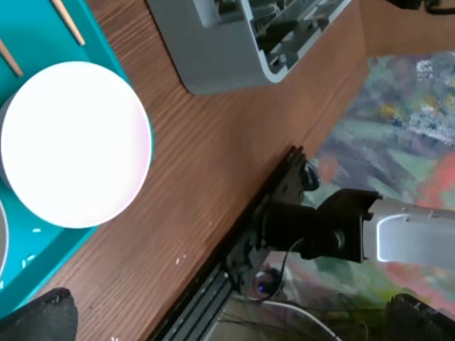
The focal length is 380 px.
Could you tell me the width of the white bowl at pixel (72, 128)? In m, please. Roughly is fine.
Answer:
0.12 m wide.
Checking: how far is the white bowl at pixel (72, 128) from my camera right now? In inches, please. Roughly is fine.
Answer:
I'd estimate 12 in.
